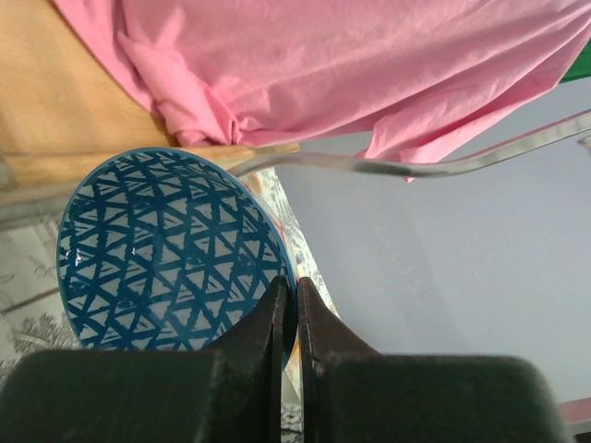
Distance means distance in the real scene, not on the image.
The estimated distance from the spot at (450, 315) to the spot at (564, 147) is 0.373 m.
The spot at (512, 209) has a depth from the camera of 0.656 m.
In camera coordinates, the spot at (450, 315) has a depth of 0.735 m.
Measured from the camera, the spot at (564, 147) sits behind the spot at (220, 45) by 0.244 m.
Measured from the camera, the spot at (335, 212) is 0.734 m away.
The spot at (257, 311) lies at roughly 0.095 m from the camera.
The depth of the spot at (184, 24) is 0.345 m.
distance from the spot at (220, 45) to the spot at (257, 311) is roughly 0.349 m
